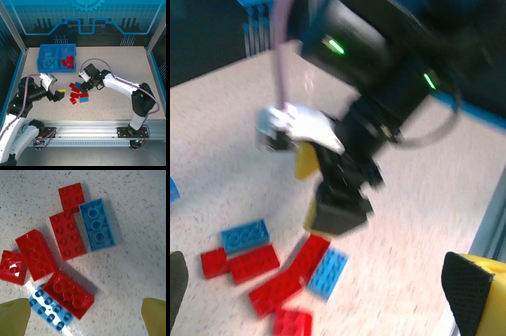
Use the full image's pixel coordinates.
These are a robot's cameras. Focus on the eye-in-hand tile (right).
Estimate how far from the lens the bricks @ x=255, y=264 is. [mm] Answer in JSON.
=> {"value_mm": 362}
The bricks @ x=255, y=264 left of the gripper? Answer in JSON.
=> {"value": true}
